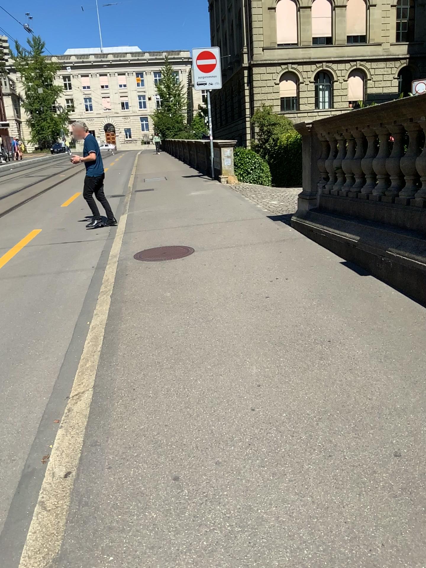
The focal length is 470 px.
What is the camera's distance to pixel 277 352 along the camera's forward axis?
116 inches

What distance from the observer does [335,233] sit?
16.1 ft

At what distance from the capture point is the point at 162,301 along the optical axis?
3986mm

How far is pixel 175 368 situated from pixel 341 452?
1.18 meters

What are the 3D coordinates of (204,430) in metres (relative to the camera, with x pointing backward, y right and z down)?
(-2.26, -0.05, 0.71)

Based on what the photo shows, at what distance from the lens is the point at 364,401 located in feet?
7.79

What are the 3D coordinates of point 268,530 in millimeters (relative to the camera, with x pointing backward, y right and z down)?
(-1672, 193, 879)

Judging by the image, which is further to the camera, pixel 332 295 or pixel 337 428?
pixel 332 295

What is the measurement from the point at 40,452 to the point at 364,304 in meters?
2.46

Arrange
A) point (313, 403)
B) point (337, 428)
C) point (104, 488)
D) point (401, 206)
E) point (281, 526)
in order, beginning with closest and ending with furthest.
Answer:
point (281, 526) < point (104, 488) < point (337, 428) < point (313, 403) < point (401, 206)

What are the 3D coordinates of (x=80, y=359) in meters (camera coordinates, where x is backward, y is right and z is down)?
(-3.15, -0.89, 0.51)

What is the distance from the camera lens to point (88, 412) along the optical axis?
2.51 meters

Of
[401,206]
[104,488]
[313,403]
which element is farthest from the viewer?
[401,206]

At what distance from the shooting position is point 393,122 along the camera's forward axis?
4.24 meters

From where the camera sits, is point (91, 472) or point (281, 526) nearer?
point (281, 526)

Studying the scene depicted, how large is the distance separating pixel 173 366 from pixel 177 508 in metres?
1.16

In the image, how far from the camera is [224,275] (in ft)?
14.8

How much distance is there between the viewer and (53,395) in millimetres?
2828

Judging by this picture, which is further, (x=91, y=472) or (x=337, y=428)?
(x=337, y=428)

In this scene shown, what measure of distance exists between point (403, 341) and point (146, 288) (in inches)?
90.5

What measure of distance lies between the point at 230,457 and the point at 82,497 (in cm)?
63

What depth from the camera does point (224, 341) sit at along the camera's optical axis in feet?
10.4

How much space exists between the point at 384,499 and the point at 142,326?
2193 mm
